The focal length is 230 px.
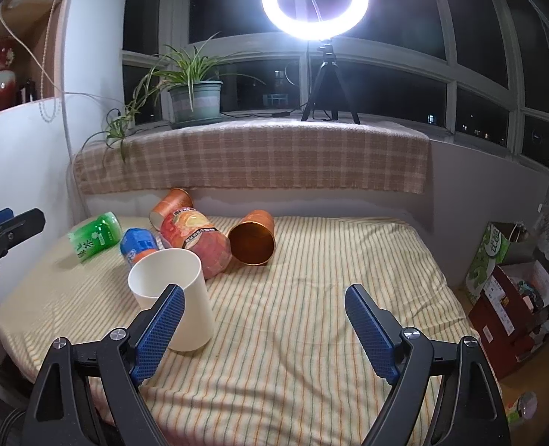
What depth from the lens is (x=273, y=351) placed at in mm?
215

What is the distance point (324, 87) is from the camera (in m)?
0.467

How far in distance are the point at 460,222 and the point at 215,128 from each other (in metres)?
0.643

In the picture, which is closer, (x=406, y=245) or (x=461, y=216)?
(x=406, y=245)

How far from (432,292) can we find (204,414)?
32.1 cm

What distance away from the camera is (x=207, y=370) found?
0.623ft

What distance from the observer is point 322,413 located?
0.487 ft

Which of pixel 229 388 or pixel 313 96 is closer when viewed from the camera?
pixel 229 388

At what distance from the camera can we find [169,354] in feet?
0.665

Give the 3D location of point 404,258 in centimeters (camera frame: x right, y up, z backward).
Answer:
(21.5, -5.8, -33.3)

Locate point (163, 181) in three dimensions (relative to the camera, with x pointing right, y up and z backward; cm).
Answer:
(-25.6, 9.7, -48.2)

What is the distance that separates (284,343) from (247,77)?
120.1 cm

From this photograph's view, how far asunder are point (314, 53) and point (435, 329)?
1.180 metres

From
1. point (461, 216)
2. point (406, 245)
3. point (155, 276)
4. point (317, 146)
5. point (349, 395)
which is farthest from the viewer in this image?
point (461, 216)

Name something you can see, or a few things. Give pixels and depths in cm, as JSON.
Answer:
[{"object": "copper cup", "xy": [253, 243], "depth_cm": 35.5}, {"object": "white cup", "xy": [196, 315], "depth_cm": 19.2}]

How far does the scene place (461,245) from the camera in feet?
1.619

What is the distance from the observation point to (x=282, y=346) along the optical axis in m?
0.215

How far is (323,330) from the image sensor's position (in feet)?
0.776
